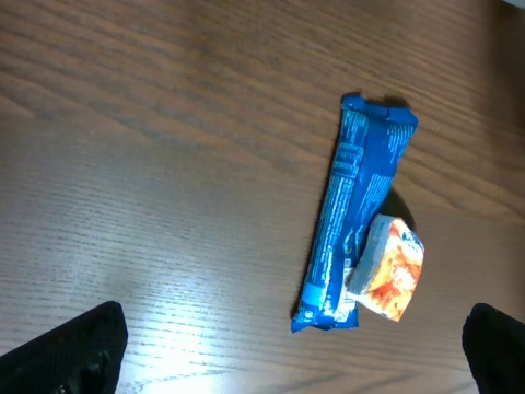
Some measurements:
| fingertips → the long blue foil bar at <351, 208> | 0.191 metres |
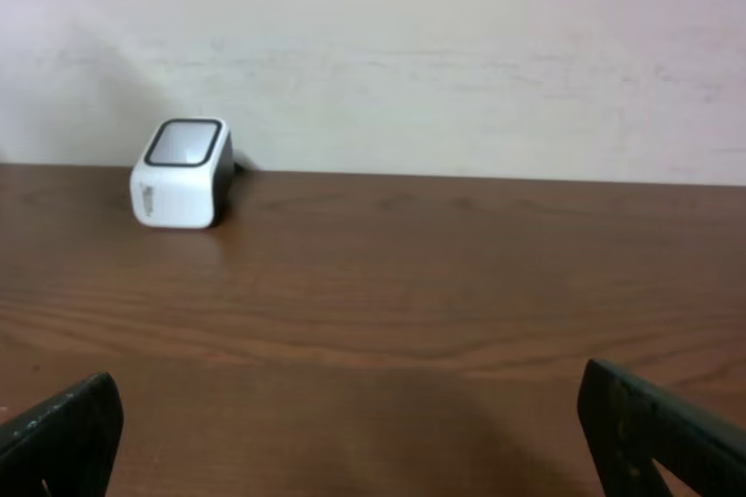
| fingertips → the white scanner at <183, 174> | 0.411 metres |
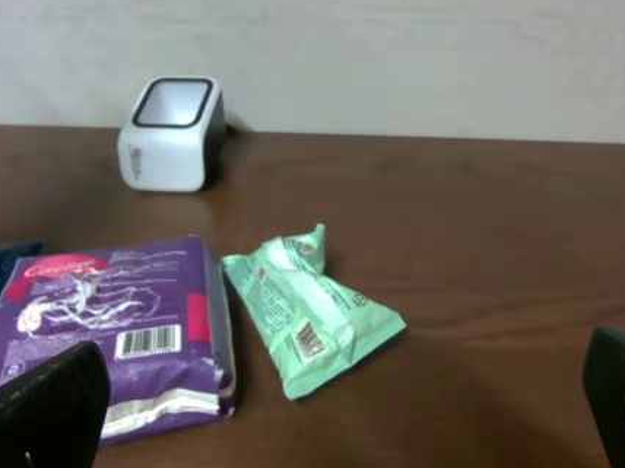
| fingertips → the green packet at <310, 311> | 0.199 metres |
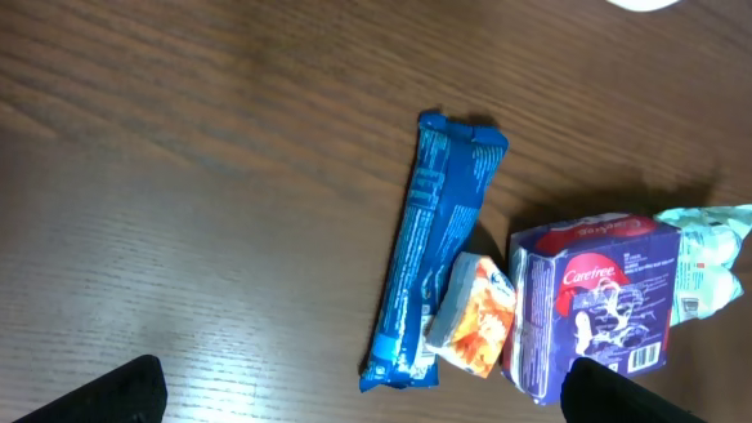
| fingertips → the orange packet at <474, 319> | 0.195 metres |
